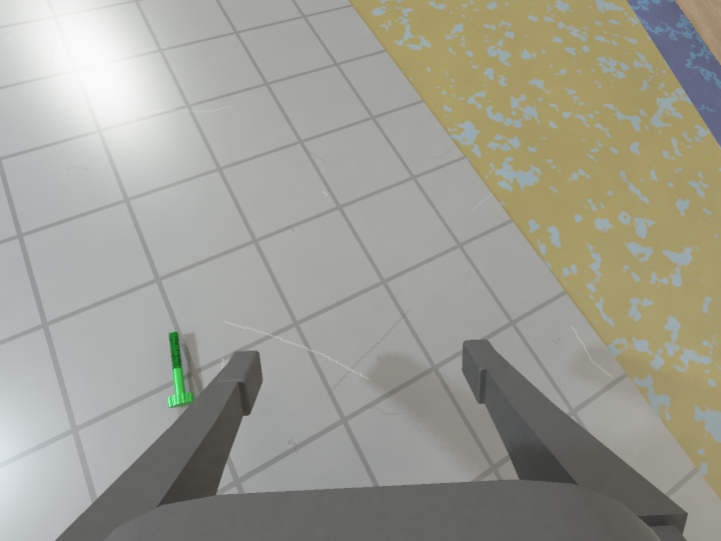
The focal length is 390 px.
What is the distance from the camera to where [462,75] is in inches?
10.41

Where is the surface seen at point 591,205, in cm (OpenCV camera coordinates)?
(13.7, -3.8, 23.4)

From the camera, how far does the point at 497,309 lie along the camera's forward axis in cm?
19.7

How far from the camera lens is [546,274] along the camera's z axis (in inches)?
8.23

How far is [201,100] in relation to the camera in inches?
8.90

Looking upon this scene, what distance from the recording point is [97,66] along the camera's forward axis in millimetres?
227

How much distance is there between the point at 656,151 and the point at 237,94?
0.269 meters

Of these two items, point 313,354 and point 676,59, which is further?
point 676,59

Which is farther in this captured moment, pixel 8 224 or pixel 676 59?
pixel 676 59

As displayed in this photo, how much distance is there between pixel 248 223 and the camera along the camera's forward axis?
0.653ft

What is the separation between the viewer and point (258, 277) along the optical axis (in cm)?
18.9

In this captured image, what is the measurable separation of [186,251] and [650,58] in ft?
1.162

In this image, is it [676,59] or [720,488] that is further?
[676,59]

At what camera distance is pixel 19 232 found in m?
0.183

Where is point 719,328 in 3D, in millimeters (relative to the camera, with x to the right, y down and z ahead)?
(193, 31, 212)

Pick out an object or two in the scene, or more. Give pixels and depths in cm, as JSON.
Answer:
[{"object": "bolt", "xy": [177, 375], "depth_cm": 16.1}]

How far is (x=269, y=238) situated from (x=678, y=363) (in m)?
0.216

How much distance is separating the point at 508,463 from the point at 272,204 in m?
0.164
